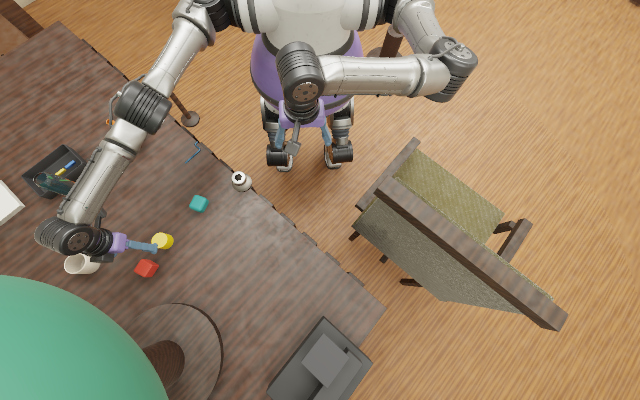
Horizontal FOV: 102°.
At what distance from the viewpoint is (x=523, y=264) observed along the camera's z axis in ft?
5.414

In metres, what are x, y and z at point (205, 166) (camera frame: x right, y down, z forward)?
(-0.404, -0.118, 0.926)

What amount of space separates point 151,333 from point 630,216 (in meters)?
2.775

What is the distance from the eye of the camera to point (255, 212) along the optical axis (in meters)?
0.886

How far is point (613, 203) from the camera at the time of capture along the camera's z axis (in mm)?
1787

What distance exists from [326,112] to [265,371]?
873 mm

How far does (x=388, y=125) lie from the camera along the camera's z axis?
1.893m

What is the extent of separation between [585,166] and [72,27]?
3.957 metres

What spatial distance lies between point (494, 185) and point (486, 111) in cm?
58.6

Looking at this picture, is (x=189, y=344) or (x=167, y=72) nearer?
(x=167, y=72)

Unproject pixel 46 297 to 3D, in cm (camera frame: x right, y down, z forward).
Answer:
(-29.0, 10.3, 27.9)

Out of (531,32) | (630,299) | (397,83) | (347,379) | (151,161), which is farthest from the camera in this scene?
(531,32)

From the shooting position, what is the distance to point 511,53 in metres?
2.120

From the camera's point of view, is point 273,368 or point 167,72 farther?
point 273,368

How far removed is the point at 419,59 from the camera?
0.472 m

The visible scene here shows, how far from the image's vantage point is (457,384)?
1452mm

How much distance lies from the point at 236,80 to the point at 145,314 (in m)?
1.709

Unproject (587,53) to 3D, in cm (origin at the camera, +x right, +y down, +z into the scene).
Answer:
(218.9, -119.9, 214.9)

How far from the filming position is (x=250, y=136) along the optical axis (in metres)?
1.829

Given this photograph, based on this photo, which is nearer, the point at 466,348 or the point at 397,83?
the point at 397,83

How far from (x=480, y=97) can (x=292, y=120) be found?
2.065 m

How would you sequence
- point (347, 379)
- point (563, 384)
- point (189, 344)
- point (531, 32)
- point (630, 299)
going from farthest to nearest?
point (531, 32) > point (630, 299) > point (563, 384) > point (189, 344) > point (347, 379)

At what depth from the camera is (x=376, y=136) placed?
186.5cm
